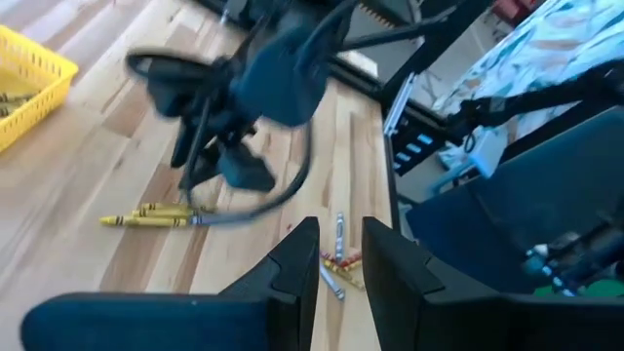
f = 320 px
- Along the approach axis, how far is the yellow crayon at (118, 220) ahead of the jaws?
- Roughly 0.220 m.
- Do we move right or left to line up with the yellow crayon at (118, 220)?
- Left.
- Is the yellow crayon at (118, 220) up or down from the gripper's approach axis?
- Down.
